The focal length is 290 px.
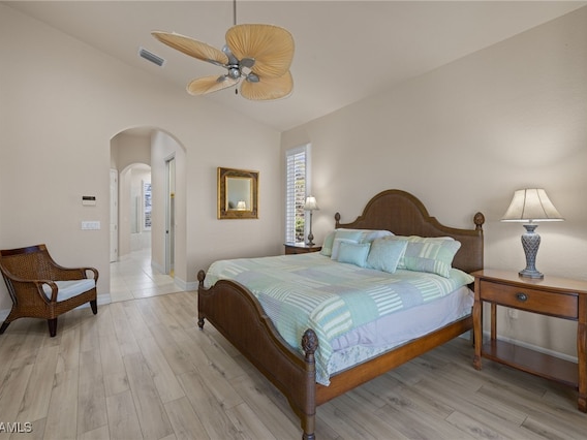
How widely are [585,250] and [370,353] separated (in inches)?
77.9

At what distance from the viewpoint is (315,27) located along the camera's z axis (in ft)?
9.65

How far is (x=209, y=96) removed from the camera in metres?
4.94

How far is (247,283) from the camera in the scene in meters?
2.49

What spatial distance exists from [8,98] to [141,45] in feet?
5.49

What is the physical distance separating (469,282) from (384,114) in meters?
2.34

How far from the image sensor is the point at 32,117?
364 cm

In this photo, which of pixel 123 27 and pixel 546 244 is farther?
pixel 123 27

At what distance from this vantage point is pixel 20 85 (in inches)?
140

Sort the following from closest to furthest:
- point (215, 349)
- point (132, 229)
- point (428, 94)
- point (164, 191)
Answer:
point (215, 349) < point (428, 94) < point (164, 191) < point (132, 229)

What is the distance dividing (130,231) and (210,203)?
563cm

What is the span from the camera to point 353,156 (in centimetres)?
435

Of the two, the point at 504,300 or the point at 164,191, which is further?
the point at 164,191

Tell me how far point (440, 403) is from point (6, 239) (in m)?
4.86

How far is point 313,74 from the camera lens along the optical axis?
377cm

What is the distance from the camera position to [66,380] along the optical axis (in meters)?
2.28

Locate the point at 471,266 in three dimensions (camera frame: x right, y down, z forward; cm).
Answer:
(181, 48, 300)

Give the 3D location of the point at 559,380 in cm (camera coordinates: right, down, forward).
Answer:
(186, 113, 207)

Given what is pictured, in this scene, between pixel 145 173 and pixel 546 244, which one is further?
pixel 145 173

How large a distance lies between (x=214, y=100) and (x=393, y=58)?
3.07 meters

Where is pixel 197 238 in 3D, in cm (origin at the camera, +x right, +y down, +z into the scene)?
(-161, 30, 491)

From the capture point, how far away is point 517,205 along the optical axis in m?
2.39

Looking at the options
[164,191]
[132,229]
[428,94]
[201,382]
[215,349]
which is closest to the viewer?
[201,382]
